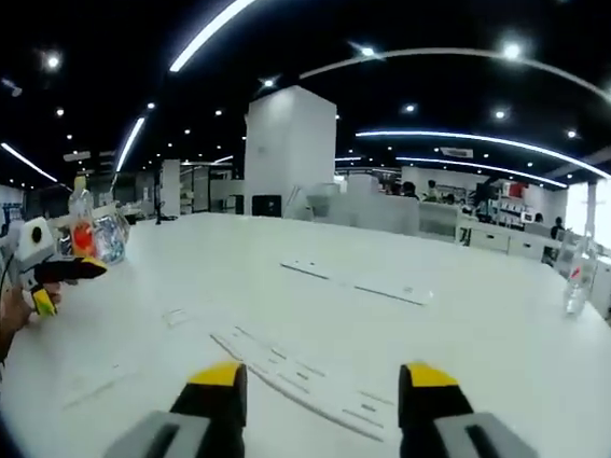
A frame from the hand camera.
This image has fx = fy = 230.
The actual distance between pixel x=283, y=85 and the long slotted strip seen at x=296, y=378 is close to 3583 millimetres.
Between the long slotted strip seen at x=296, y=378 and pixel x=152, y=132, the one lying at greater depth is pixel x=152, y=132.
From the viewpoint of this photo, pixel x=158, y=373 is 142 millimetres away.
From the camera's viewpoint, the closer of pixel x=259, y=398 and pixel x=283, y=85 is pixel x=259, y=398.
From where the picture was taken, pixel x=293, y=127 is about 2766 millimetres away.
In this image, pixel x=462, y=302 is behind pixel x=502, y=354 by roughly 138 millimetres.
